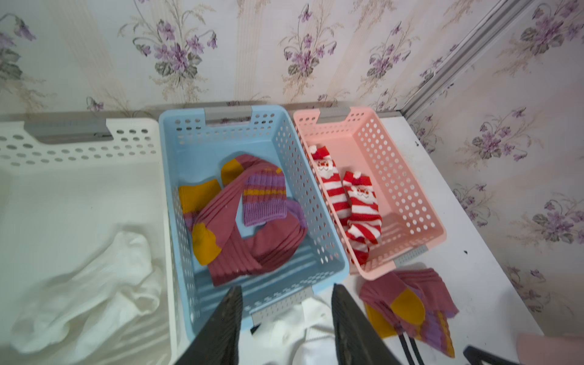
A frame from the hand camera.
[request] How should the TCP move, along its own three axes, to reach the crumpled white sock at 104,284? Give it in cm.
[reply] Left: 21.7 centimetres, then down: 12.4 centimetres, then forward: 10.1 centimetres.
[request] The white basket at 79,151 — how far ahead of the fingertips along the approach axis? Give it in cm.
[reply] Approximately 22.0 centimetres.
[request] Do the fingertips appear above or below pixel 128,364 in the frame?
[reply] Above.
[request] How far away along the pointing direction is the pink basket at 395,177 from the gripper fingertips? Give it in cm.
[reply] Approximately 33.5 centimetres.
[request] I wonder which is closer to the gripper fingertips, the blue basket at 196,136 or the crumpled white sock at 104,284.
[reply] The crumpled white sock.
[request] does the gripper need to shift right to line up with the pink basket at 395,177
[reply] Yes.
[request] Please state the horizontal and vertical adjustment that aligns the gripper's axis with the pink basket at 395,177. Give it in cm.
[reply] Right: 23.2 centimetres, then down: 10.7 centimetres.
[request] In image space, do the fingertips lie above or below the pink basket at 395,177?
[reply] Below.
